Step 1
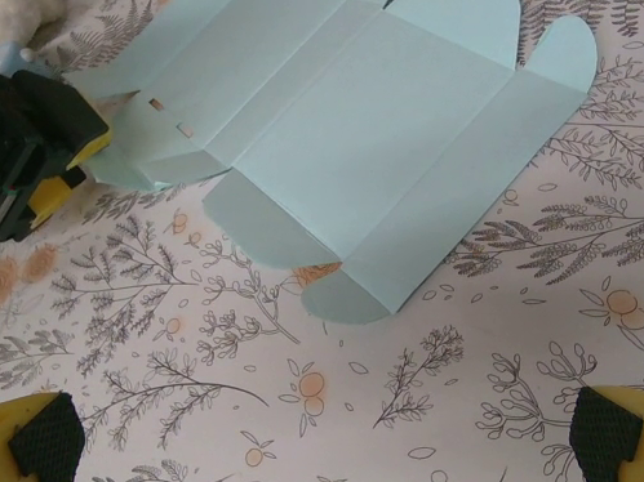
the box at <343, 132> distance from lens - 298 millimeters
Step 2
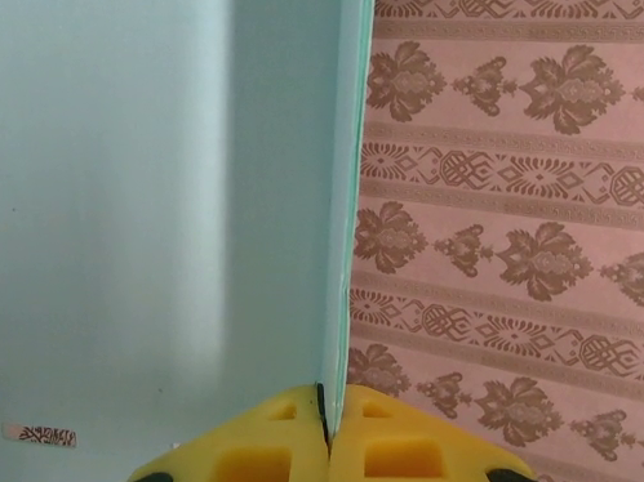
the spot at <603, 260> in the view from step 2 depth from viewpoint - 410 millimeters
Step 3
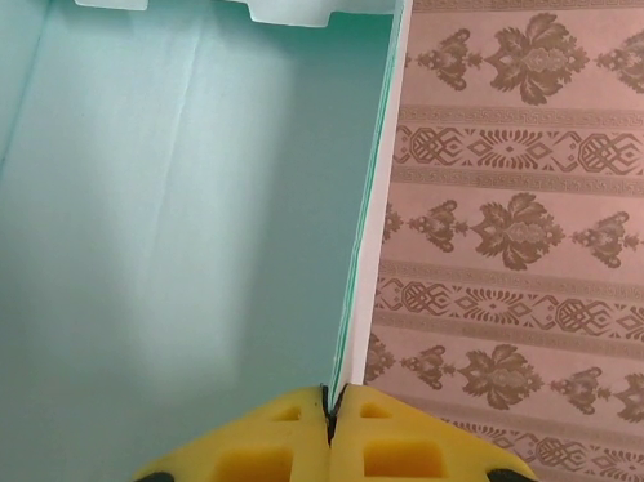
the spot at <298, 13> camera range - 118 millimeters
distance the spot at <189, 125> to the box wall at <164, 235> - 28 millimeters
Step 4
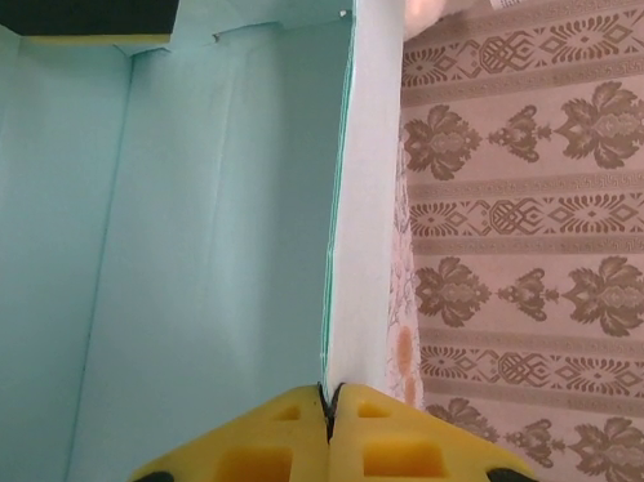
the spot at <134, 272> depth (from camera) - 162 millimeters
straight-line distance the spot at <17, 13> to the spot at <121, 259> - 80 millimeters
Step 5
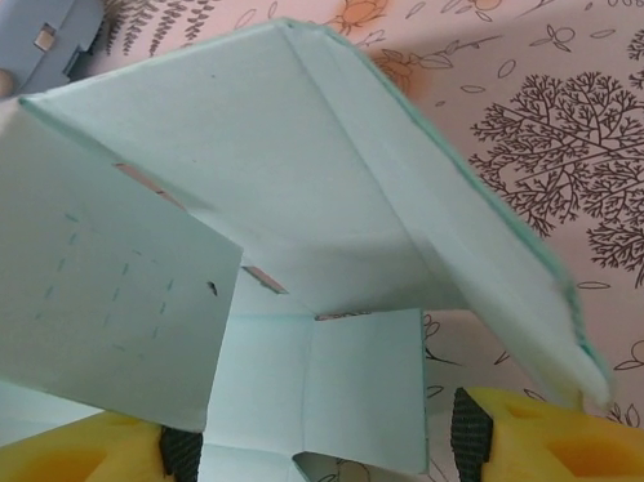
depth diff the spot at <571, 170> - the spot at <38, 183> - 72 millimeters
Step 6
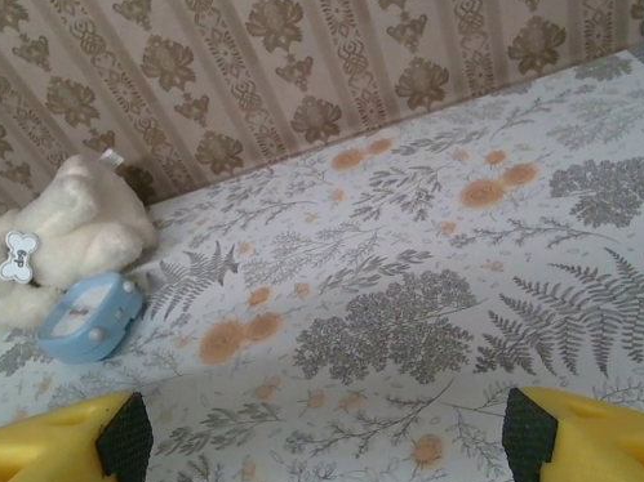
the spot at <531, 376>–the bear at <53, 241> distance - 481 millimeters
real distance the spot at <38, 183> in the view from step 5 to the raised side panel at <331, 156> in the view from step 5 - 43 millimeters
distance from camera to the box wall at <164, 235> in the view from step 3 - 123 millimeters
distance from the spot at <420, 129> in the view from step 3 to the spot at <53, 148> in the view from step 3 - 347 millimeters
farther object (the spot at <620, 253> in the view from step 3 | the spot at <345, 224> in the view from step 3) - the spot at <620, 253> in the view from step 3
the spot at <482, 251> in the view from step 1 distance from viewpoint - 236 millimeters
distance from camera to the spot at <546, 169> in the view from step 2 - 412 millimeters
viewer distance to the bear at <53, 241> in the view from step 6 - 539 millimeters
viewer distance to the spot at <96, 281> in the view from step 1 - 327 millimeters
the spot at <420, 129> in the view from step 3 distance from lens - 430 millimeters
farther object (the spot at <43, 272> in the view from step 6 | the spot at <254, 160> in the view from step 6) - the spot at <254, 160> in the view from step 6
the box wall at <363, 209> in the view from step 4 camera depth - 100 millimeters
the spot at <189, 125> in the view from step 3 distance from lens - 126 millimeters
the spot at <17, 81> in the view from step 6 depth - 612 millimeters
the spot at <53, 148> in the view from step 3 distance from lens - 128 millimeters
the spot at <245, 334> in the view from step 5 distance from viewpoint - 156 millimeters
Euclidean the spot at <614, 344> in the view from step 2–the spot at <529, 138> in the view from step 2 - 186 millimeters
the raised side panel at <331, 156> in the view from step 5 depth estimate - 78 millimeters
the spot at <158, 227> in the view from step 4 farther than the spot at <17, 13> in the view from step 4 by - 53 millimeters
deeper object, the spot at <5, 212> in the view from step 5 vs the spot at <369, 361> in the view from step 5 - the spot at <369, 361> in the view from step 5
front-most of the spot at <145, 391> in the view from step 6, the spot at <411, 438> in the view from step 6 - the spot at <411, 438> in the view from step 6
